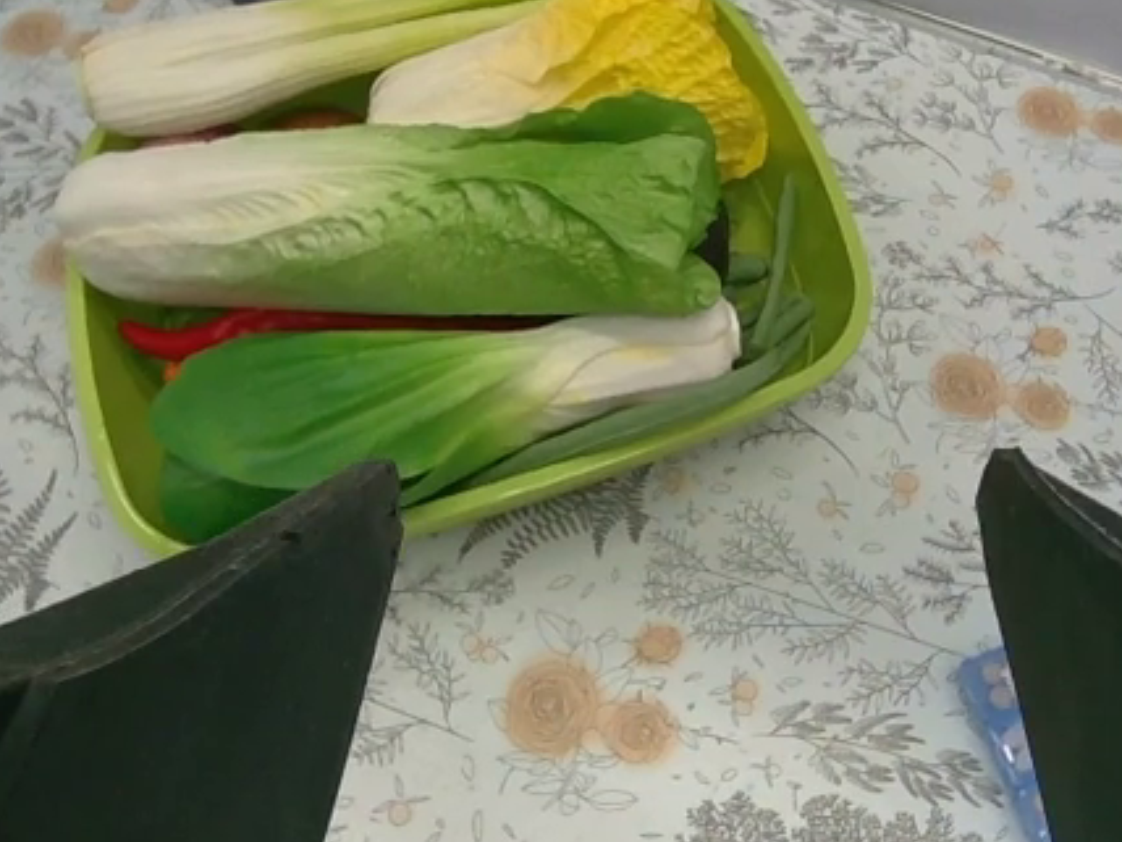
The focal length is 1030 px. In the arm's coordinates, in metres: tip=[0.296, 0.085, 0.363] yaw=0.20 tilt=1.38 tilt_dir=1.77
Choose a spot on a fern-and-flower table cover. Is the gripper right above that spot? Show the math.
Fern-and-flower table cover: pixel (661, 733)
Where the gripper would land: (681, 779)
Offset right in the image ≈ -0.009 m
Offset up in the image ≈ 0.020 m
Image right, in the arm's axes = (cos(yaw), sin(yaw)) = (cos(0.20), sin(0.20)) = (0.980, 0.199)
Image up, in the arm's axes = (-sin(yaw), cos(yaw)) = (-0.199, 0.980)
Move = offset right × image right + offset up × image up = -0.009 × (0.980, 0.199) + 0.020 × (-0.199, 0.980) = (-0.013, 0.018) m
New position = tip + move = (0.296, 0.085) + (-0.013, 0.018) = (0.283, 0.103) m
Length of the move = √((-0.013)² + 0.018²) = 0.022 m
Lined up (within 0.02 m)? 0.022 ≥ 0.02, so no
